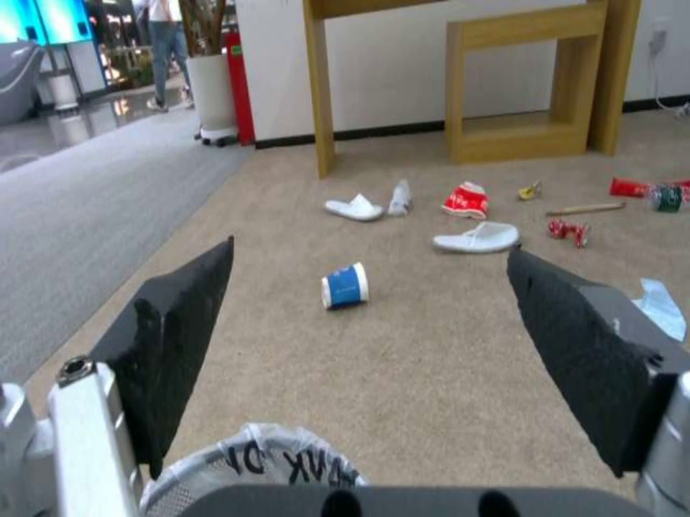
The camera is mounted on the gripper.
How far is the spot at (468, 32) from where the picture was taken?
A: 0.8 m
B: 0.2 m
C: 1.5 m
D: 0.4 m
C

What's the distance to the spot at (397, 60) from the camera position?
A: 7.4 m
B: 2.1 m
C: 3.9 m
B

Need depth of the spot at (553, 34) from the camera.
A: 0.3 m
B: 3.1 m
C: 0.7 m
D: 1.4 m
D

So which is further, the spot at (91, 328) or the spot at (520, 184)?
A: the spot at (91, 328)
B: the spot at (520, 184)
B

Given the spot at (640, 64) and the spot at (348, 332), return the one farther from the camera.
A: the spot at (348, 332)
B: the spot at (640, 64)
B

